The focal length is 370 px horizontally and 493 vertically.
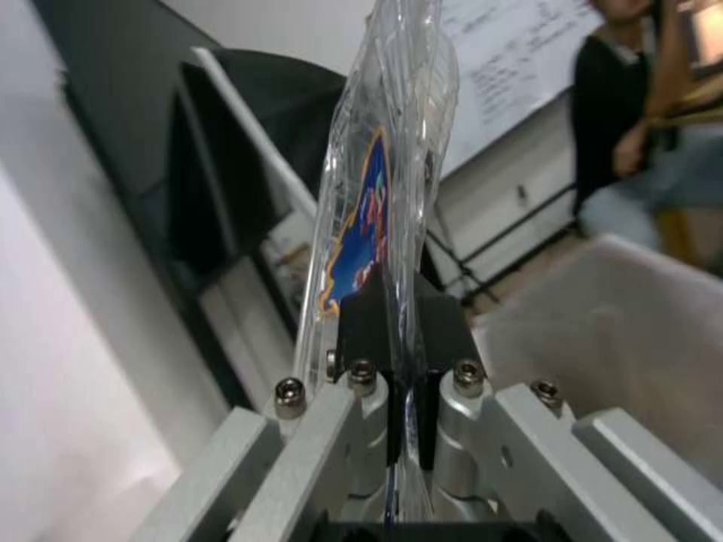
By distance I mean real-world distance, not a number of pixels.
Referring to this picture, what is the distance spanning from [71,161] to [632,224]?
1.627 metres

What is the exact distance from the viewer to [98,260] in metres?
0.730

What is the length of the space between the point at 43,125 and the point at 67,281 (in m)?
0.265

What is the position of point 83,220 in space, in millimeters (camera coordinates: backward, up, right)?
(-729, 78, -563)

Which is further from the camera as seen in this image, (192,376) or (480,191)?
(480,191)

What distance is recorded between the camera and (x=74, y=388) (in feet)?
2.248

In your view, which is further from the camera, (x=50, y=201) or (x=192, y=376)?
(x=192, y=376)

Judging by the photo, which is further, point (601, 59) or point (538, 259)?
point (538, 259)

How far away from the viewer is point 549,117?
240.2 centimetres

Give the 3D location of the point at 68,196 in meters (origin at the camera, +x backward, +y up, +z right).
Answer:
(-0.721, 0.113, -0.586)

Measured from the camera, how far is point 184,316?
785 millimetres

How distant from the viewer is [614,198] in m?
1.337

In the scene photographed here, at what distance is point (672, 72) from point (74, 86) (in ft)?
5.226

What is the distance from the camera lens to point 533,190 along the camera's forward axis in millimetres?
2513

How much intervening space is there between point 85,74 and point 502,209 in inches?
94.02

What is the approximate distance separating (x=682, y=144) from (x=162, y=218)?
158.0cm

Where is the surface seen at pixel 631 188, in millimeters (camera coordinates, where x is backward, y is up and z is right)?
(-1303, 226, 982)

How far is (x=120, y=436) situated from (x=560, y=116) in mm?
2687

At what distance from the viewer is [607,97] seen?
51.16 inches

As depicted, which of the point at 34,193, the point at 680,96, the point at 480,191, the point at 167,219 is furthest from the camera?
the point at 480,191

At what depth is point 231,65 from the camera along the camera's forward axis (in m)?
1.218

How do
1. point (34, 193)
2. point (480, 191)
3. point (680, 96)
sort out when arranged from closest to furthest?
1. point (34, 193)
2. point (680, 96)
3. point (480, 191)

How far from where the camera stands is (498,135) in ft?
7.456
